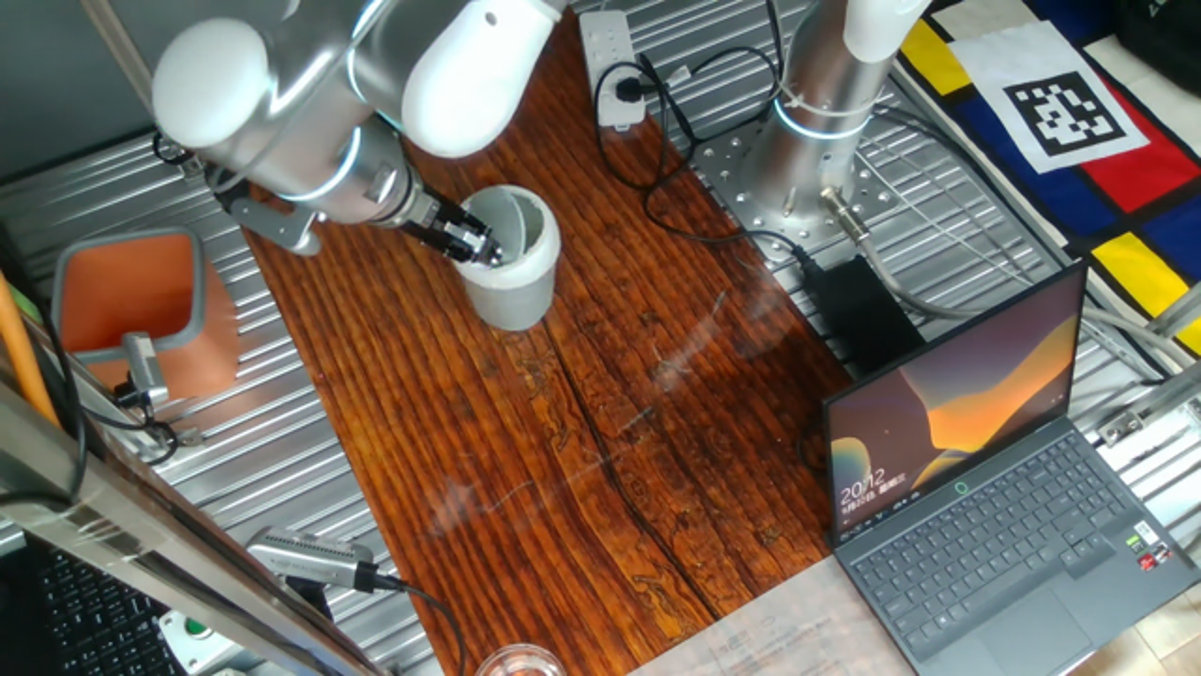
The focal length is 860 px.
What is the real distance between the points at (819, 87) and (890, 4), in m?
0.142
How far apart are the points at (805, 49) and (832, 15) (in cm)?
6.7
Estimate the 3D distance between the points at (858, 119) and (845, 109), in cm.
3.7
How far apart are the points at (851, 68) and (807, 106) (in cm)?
8.0
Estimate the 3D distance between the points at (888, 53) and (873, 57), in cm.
2.3
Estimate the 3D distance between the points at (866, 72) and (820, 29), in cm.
7.4
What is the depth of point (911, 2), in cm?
90.5
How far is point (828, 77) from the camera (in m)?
0.998
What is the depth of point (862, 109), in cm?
105.0
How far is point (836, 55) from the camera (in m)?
0.968
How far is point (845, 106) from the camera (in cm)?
103.1
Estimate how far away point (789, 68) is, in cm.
104.1
